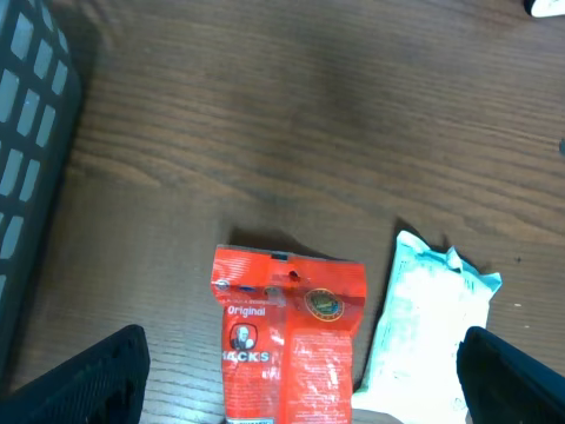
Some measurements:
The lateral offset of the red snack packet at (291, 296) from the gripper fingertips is 0.2 inches left.
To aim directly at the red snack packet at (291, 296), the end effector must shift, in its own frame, down.
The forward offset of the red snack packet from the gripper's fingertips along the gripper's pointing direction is 5.5 inches.
